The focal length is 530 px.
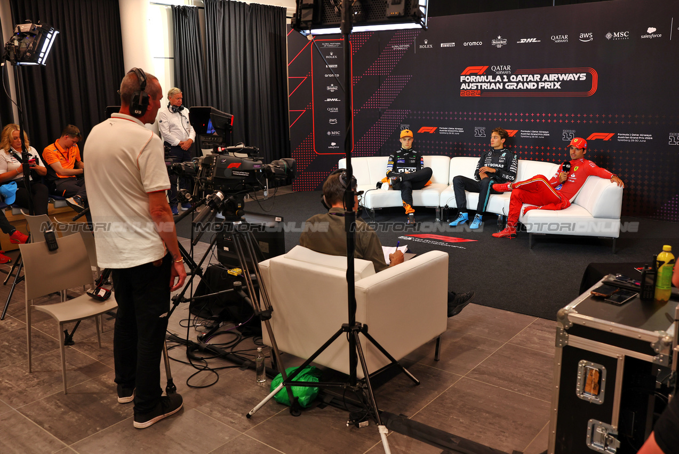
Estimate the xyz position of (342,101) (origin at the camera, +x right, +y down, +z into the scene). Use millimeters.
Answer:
(49, -1927, 8234)

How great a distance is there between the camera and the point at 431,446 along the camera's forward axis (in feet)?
7.45

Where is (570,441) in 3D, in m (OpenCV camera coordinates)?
(0.82, 0.76, 1.89)

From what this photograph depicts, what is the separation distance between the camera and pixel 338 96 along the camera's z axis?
8227 millimetres

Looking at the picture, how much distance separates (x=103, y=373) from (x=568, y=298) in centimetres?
322

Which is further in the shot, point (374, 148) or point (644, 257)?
point (374, 148)

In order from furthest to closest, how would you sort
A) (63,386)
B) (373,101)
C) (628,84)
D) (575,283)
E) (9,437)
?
(373,101), (628,84), (575,283), (63,386), (9,437)

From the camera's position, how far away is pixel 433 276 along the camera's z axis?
2840 mm

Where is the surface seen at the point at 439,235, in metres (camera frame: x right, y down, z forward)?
(1.12, 0.10, 5.98)

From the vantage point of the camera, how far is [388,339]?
2592mm

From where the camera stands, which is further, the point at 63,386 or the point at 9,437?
the point at 63,386

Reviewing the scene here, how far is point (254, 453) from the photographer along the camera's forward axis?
2244mm

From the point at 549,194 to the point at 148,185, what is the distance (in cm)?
458

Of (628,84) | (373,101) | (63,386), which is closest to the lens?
(63,386)

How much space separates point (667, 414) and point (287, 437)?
1.52 meters

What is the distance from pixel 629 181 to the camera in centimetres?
660

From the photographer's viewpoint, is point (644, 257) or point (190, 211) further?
point (644, 257)

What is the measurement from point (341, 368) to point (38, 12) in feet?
19.4

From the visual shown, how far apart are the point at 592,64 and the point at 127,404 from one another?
20.7 ft

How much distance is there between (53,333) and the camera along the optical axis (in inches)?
139

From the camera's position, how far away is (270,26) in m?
8.45

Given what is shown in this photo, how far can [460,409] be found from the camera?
2.55 meters

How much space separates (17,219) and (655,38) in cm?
722
